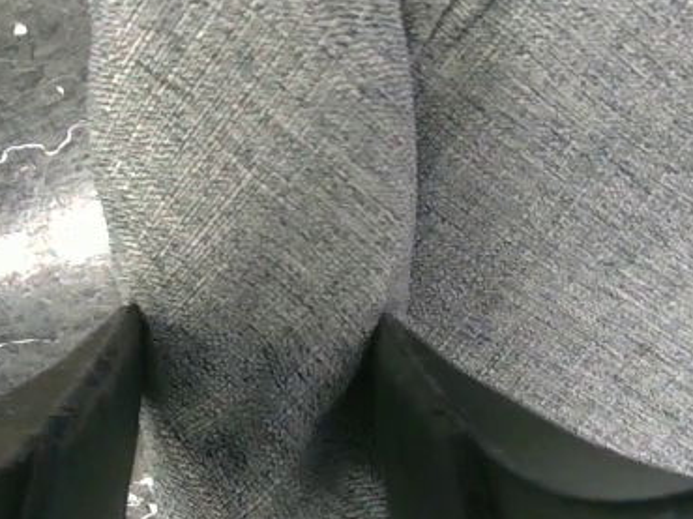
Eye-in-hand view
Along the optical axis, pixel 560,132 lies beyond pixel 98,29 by 3 cm.
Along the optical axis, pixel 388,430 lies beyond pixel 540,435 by 4 cm.
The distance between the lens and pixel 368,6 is 12 cm.
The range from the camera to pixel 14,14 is 13 cm.
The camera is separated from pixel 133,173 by 12 cm.
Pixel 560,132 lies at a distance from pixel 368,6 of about 5 cm.
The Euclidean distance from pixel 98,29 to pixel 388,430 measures 8 cm.
